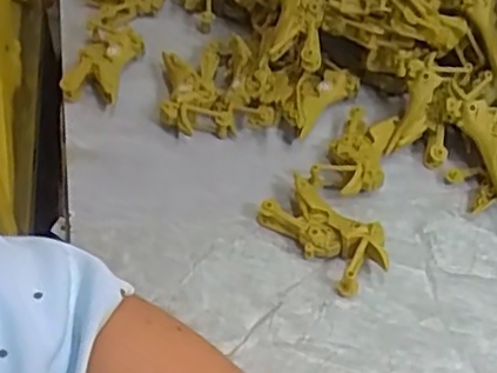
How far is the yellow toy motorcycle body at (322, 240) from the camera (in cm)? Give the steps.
Opposite edges: (293, 181), (388, 266)
Real size ≈ 9.2 cm
Size in pixels = √((388 − 293)² + (266 − 181)²) = 127 px
Focal length ≈ 740 px
Depth = focal length × real size ÷ size in pixels = 740 × 9.2 ÷ 127 = 53.6 cm
